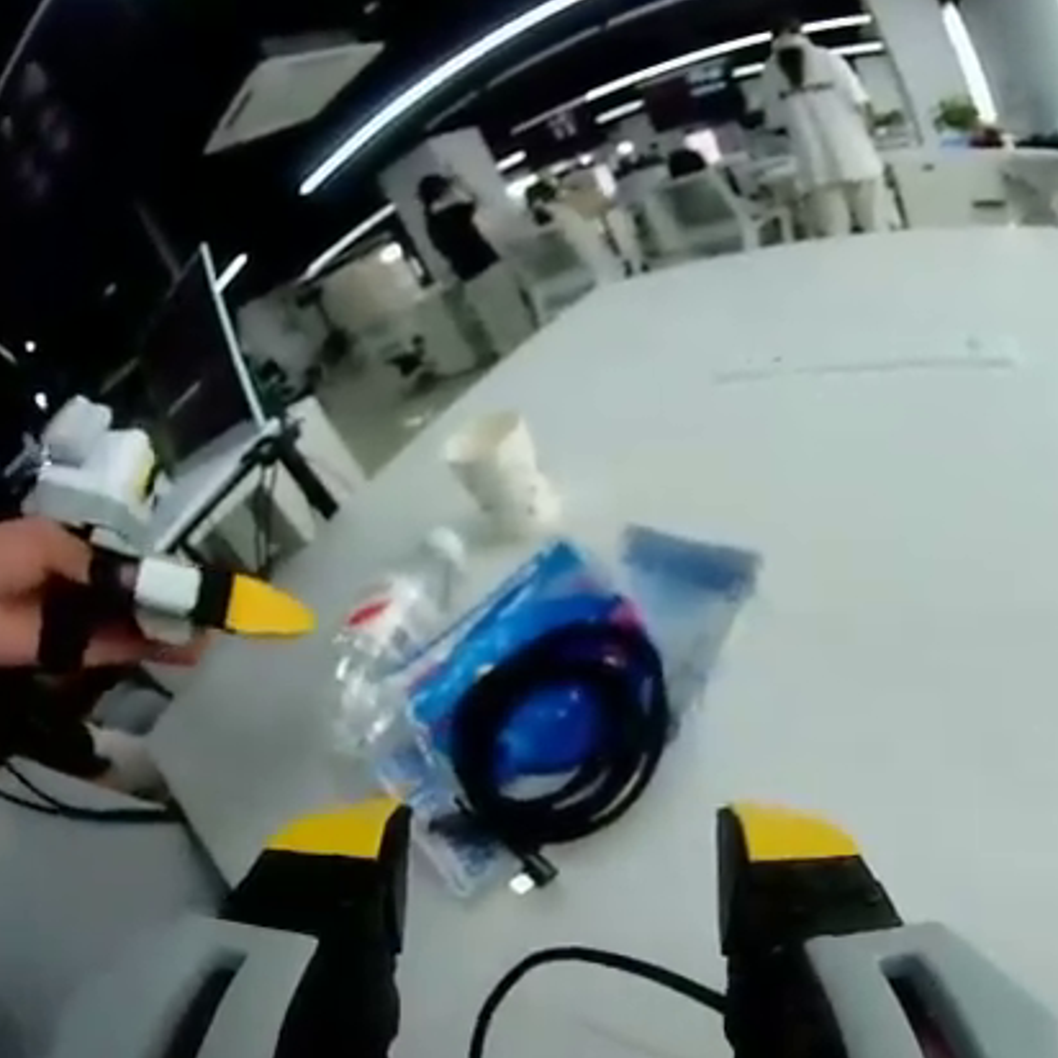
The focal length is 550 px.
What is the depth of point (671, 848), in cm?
19.0
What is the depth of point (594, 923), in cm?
17.7
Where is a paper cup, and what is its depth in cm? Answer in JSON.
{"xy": [520, 486], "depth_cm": 39.3}
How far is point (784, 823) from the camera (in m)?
0.09
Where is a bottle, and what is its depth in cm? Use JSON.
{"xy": [401, 615], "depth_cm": 32.9}
